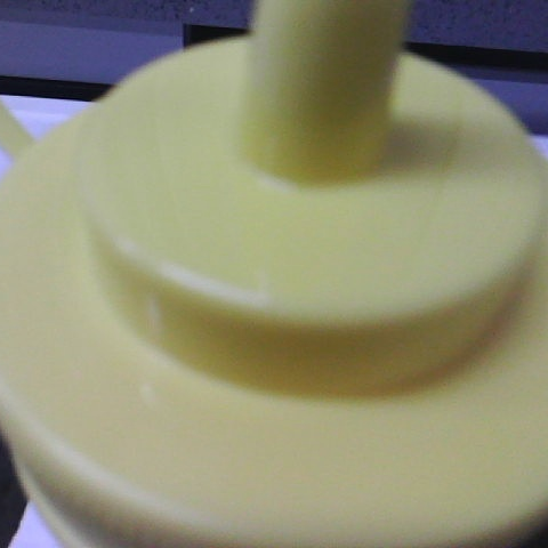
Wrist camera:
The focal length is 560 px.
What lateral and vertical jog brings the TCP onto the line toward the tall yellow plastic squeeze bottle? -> 0.0 inches right and 2.2 inches up.
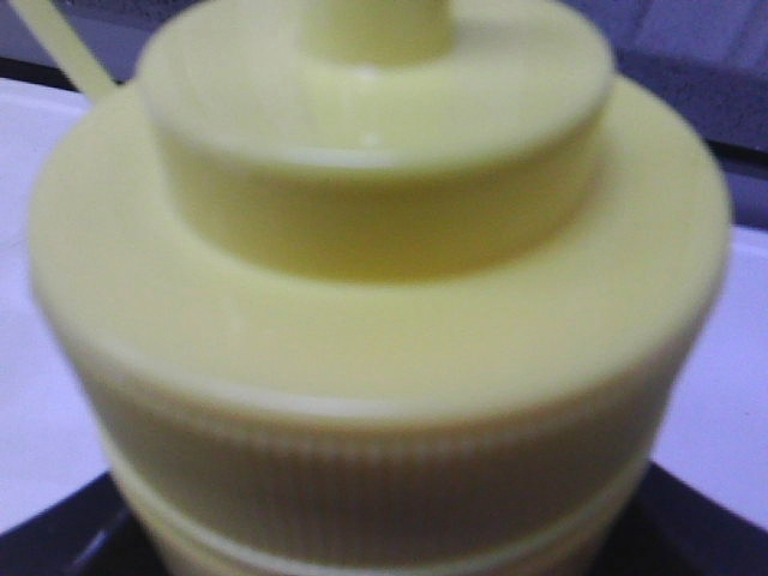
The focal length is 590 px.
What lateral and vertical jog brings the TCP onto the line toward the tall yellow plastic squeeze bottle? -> 0.1 inches left and 2.0 inches up.
